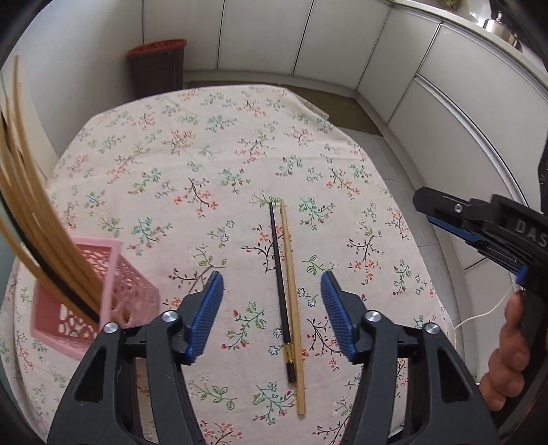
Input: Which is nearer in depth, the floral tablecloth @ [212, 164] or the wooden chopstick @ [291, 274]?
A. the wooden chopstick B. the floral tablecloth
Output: A
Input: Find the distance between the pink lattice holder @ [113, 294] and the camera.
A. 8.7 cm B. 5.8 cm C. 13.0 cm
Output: A
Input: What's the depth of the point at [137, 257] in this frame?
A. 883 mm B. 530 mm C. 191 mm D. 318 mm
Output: C
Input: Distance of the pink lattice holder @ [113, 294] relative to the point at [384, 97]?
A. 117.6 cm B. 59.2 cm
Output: A
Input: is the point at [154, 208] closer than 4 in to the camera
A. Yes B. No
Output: B
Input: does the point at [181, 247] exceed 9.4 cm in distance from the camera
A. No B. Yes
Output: B
